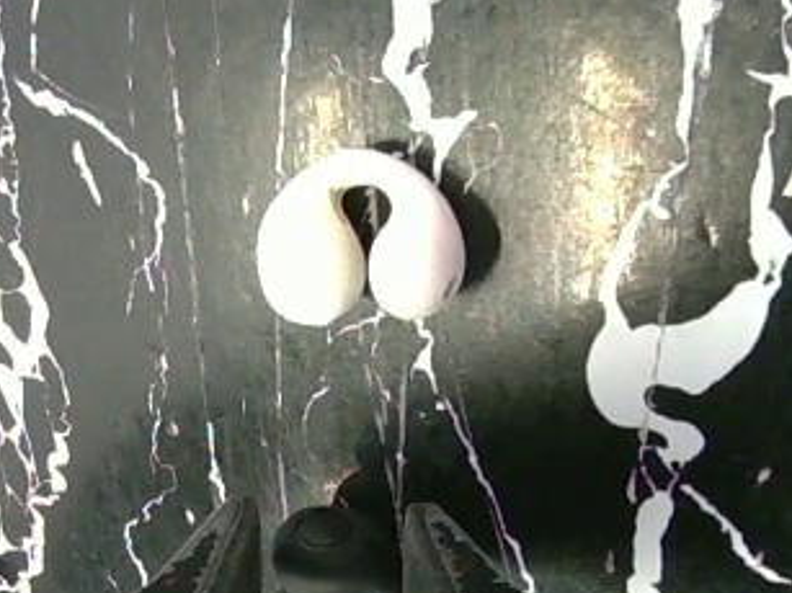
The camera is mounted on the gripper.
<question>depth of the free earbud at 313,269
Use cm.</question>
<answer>13.4</answer>
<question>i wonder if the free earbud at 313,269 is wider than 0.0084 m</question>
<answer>yes</answer>
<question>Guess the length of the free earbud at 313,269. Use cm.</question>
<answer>2.7</answer>
